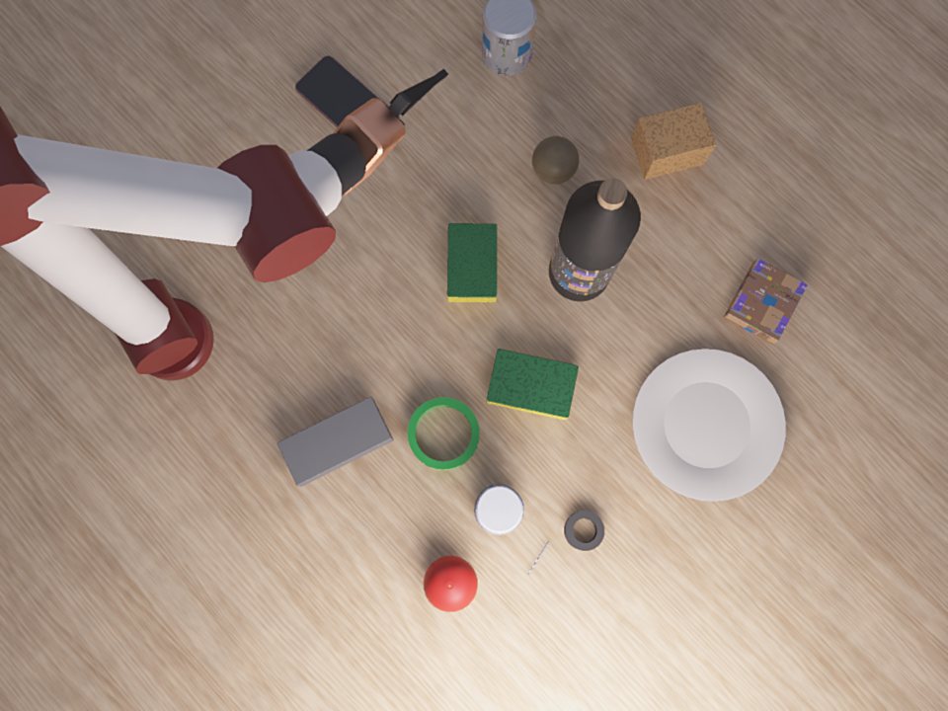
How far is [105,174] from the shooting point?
70.8 centimetres

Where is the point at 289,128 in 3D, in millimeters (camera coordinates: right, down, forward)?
(-269, -331, 1302)

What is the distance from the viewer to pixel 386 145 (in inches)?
34.73

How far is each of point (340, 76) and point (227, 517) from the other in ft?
2.136

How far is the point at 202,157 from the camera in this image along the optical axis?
1.294 m

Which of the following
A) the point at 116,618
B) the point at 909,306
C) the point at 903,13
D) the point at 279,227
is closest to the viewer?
the point at 279,227

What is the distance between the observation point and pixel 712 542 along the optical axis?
1194 mm

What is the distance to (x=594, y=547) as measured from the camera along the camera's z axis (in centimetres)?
117.4

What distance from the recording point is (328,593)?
118.1 centimetres

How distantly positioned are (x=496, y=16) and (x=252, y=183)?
23.10 inches

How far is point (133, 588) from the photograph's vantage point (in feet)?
3.880

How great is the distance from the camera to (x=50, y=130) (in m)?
1.302

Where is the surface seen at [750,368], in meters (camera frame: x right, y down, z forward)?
(0.380, 0.018, 1.223)

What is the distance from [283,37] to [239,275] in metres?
0.370

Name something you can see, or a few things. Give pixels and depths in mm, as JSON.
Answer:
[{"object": "sponge", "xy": [472, 262], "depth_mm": 1231}, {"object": "ball", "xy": [555, 160], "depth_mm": 1226}]

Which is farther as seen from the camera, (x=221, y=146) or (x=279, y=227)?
(x=221, y=146)

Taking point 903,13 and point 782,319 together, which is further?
point 903,13

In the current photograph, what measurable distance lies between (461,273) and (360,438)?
0.264 metres
